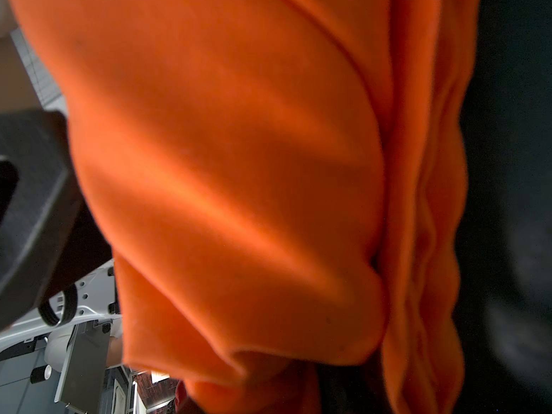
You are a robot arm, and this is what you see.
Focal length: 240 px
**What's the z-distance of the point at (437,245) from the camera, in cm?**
About 6.4 cm.

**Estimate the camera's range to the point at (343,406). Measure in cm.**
About 6.1 cm.

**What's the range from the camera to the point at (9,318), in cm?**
About 6.9 cm.

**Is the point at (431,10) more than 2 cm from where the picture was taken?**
Yes.

